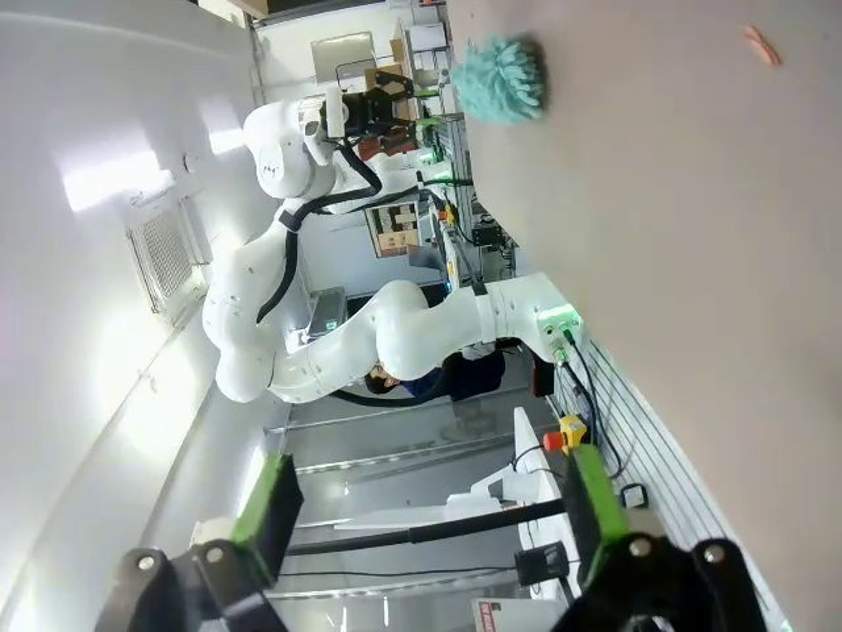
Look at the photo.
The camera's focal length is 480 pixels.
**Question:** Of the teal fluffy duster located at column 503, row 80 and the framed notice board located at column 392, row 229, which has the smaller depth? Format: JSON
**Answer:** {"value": "teal fluffy duster"}

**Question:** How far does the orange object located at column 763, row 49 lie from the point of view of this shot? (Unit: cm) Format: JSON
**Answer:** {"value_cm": 15.1}

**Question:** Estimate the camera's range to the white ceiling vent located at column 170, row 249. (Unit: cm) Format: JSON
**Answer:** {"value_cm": 296.0}

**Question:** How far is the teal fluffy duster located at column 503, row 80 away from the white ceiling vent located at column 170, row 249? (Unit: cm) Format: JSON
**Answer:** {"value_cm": 309.0}

